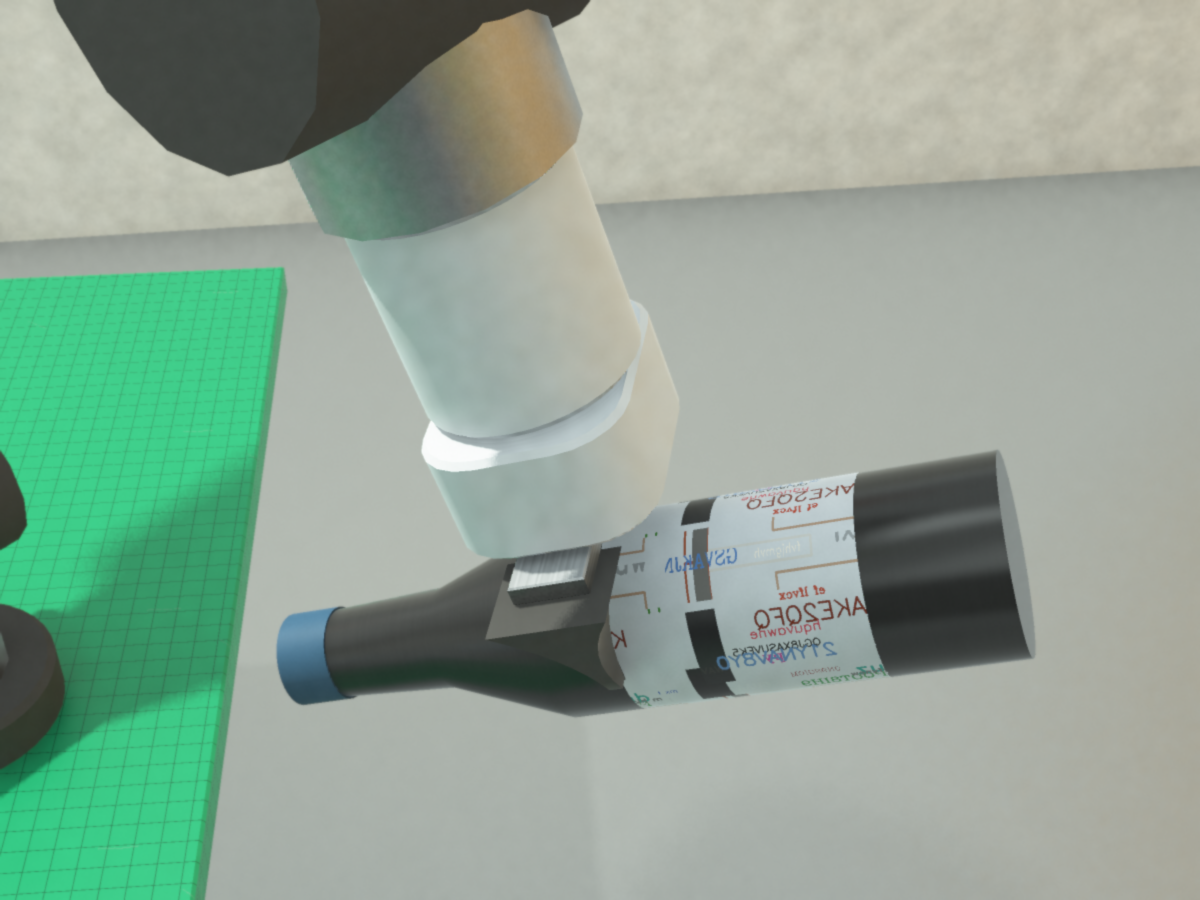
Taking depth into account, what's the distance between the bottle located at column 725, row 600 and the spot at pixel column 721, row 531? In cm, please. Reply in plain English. ~2.1 centimetres
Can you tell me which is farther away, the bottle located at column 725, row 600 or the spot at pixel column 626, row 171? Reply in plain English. The spot at pixel column 626, row 171, it's more distant.
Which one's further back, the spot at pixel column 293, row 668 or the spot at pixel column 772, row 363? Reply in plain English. The spot at pixel column 772, row 363, I'd say.
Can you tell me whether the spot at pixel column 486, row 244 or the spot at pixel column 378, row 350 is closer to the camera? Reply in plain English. It looks like the spot at pixel column 486, row 244 is nearer.
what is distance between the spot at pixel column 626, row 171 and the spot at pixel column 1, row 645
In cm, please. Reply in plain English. It's about 229.6 centimetres.
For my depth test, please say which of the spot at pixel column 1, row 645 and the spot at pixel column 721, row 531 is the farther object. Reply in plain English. The spot at pixel column 1, row 645, I'd say.
